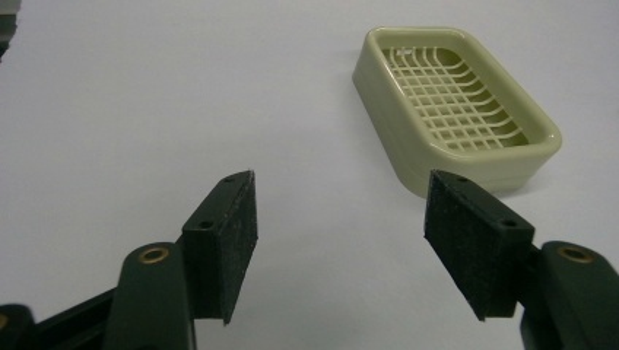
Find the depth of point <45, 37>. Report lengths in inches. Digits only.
8.4
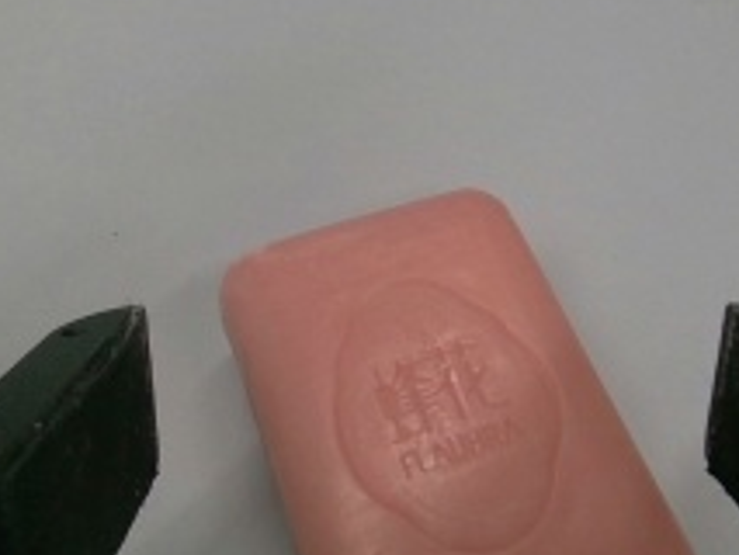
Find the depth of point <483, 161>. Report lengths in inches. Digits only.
6.5
